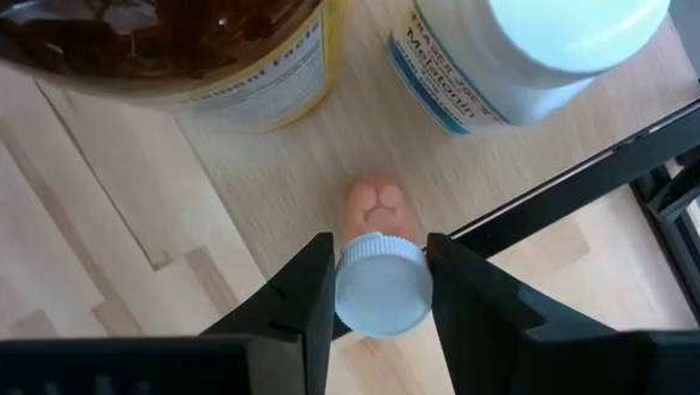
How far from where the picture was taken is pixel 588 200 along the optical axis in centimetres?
12.7

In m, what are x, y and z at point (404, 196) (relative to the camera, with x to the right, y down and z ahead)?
(0.022, 0.000, 0.161)

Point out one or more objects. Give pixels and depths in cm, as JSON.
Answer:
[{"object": "small pink vial", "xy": [380, 210], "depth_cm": 14.4}, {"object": "white-capped bottle", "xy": [538, 38], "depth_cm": 7.6}, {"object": "big amber fish-oil bottle", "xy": [185, 44], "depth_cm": 5.6}]

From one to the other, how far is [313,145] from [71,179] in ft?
0.78

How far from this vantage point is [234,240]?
307 mm

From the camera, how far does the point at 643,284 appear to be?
0.32 m

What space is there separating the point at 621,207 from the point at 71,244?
0.43 metres

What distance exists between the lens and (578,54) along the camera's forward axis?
77 mm

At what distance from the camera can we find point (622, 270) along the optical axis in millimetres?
322

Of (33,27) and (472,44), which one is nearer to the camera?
(33,27)

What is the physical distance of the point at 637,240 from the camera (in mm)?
320

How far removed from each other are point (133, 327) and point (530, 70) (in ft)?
1.09

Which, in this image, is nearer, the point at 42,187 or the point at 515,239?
the point at 515,239

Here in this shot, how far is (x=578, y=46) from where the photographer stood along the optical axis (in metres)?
0.08

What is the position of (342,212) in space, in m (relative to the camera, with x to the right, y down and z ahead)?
(-0.003, 0.006, 0.161)

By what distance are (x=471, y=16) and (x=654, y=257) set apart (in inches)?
13.36

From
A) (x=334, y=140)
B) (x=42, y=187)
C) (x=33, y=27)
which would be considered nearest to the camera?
(x=33, y=27)

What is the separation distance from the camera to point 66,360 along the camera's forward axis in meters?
0.04
